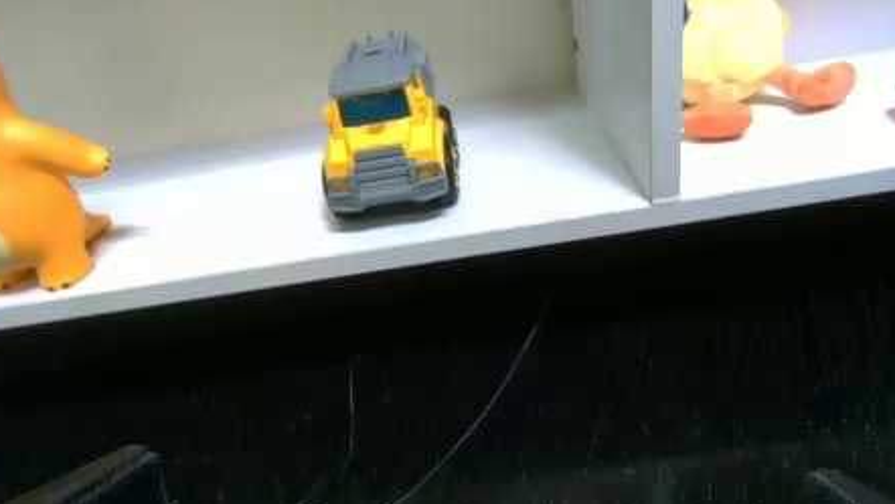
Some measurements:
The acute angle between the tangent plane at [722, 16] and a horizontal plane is 60°.
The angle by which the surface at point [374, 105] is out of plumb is 2°.
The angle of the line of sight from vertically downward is 60°.
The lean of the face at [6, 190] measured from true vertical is 12°.
